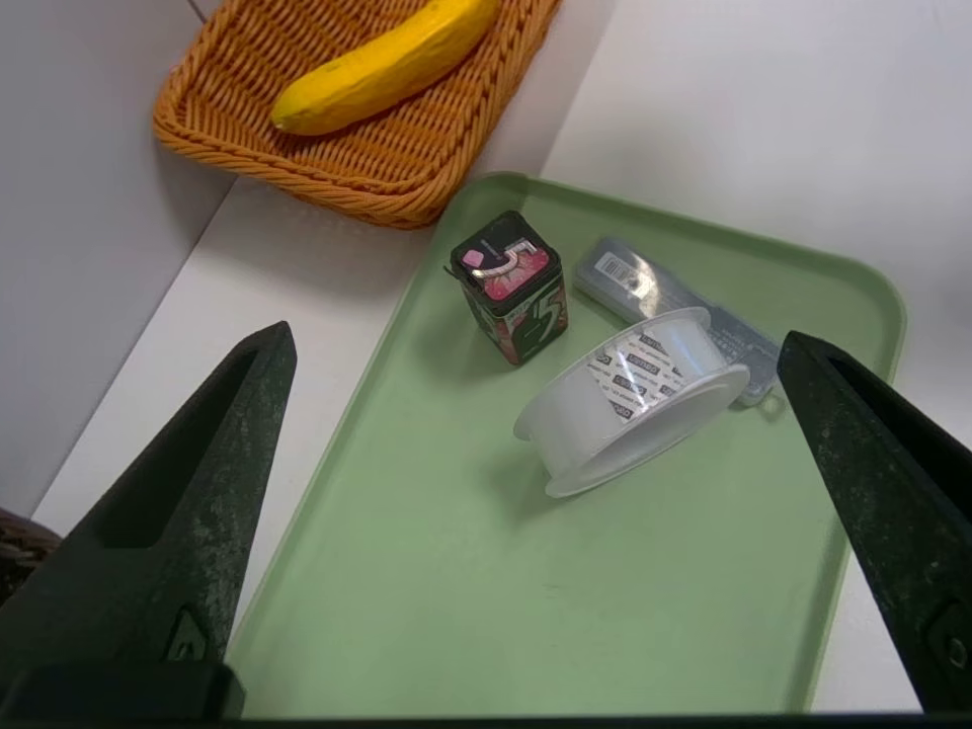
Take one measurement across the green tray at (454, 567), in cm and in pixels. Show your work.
True size ≈ 27.5 cm
Edge pixels: (336, 433), (846, 563)
Size in the image = √((846 − 336)² + (563 − 433)²) = 526 px
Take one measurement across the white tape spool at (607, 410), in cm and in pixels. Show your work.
True size ≈ 8.9 cm
Edge pixels: (538, 451), (719, 347)
Size in the image = √((719 − 538)² + (451 − 347)²) = 209 px
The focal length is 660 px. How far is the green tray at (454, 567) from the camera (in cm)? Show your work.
Depth = focal length × true size ÷ size in the image = 660 × 27.5 ÷ 526 = 34.5 cm
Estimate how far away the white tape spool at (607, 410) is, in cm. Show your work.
Depth = focal length × true size ÷ size in the image = 660 × 8.9 ÷ 209 = 28.1 cm
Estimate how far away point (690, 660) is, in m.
0.310
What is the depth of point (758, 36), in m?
0.432
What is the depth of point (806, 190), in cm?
38.6
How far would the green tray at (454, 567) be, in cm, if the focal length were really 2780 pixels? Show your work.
Depth = focal length × true size ÷ size in the image = 2780 × 27.5 ÷ 526 = 145.3 cm
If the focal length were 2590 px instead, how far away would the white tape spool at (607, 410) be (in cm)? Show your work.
Depth = focal length × true size ÷ size in the image = 2590 × 8.9 ÷ 209 = 110.3 cm
